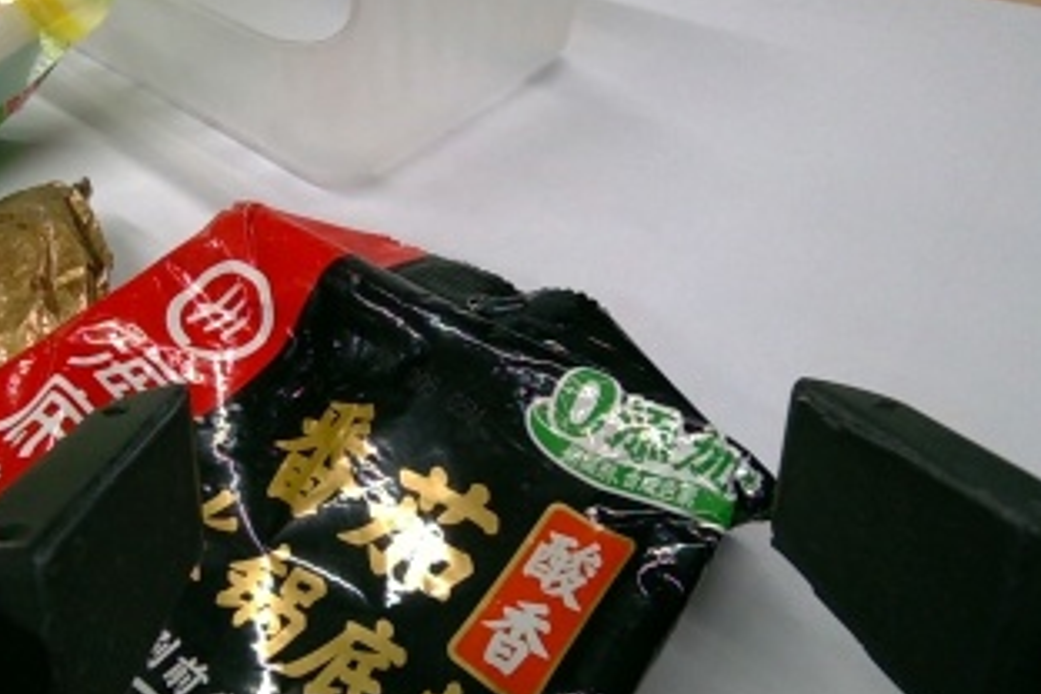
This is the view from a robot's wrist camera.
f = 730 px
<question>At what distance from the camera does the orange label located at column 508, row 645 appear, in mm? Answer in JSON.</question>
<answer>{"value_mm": 114}</answer>
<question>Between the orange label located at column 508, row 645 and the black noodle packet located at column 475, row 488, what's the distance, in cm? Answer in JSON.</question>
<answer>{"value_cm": 2.7}</answer>
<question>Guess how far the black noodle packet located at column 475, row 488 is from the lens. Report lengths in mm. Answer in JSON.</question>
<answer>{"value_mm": 129}</answer>
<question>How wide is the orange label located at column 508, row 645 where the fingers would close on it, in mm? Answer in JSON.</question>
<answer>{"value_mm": 15}</answer>
